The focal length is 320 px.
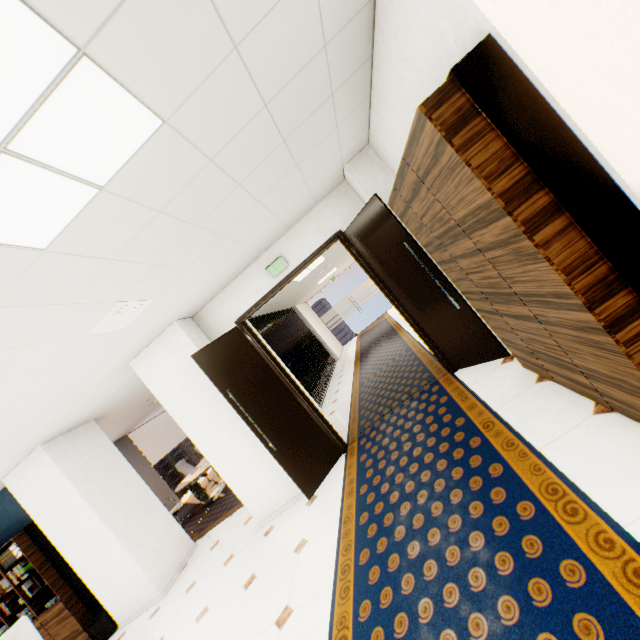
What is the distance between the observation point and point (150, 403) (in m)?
8.97

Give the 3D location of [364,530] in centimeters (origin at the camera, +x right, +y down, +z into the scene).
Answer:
(40, 189, 288)

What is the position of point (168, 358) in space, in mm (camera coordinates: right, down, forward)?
(-2132, 542, 4504)

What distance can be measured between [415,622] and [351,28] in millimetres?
3612

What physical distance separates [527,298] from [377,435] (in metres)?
2.99

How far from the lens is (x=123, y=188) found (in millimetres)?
1822

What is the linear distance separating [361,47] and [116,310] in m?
2.94

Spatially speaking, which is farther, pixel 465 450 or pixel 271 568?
pixel 271 568

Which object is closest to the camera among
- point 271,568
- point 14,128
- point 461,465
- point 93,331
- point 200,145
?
point 14,128

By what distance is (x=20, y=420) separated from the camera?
141 inches

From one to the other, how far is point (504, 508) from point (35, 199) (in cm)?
316

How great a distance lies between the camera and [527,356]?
2891 mm

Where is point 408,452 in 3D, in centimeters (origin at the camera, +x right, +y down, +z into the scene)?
(96, 144, 347)

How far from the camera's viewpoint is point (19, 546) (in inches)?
202

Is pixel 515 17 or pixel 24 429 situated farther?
pixel 24 429

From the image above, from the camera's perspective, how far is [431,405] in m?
4.03

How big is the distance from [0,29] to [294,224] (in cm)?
361

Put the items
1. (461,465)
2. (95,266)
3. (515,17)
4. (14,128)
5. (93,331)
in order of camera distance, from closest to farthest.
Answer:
(14,128) < (515,17) < (95,266) < (461,465) < (93,331)

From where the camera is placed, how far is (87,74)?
1229 millimetres

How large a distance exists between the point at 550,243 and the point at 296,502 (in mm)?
4335

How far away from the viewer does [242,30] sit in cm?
152

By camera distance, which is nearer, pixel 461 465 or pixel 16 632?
pixel 461 465

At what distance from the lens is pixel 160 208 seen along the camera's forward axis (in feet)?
7.20
